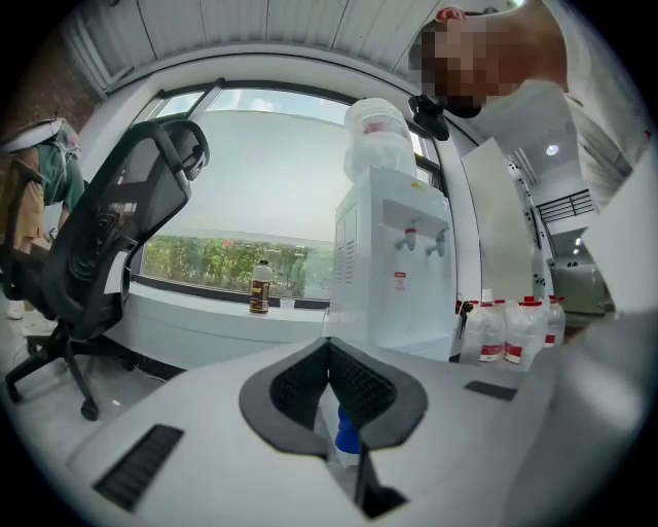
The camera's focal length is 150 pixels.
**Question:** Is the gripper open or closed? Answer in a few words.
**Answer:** Closed at the tips

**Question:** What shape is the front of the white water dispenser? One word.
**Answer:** Rectangular

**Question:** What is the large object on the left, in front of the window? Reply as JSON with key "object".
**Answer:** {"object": "office chair"}

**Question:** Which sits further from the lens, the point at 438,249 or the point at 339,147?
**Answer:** The farther one is the point at 339,147.

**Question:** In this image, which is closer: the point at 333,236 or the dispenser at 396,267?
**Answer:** Going with the dispenser at 396,267.

